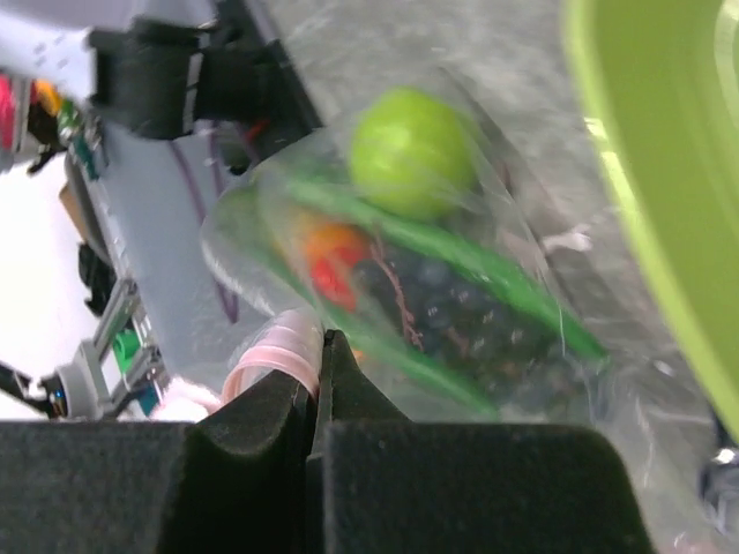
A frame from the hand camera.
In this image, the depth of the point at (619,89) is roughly 20 centimeters.
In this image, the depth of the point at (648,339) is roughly 27 centimeters.
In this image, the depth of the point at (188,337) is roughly 68 centimeters.
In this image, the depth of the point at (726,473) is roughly 25 centimeters.
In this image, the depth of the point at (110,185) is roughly 82 centimeters.
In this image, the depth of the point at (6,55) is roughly 40 centimeters.
